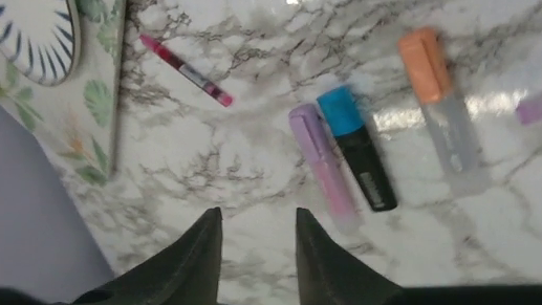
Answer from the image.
Q: Which side of the purple pen located at (308,131), right or left as the camera sees it, would you poke so that it slides farther from the thin red pen located at (190,73)?
A: left
Q: Suppose a hand passes sideways just in front of the lens, blocking the purple pen located at (308,131) earlier than the thin red pen located at (190,73). From which side, left or right, did it enter?
A: right
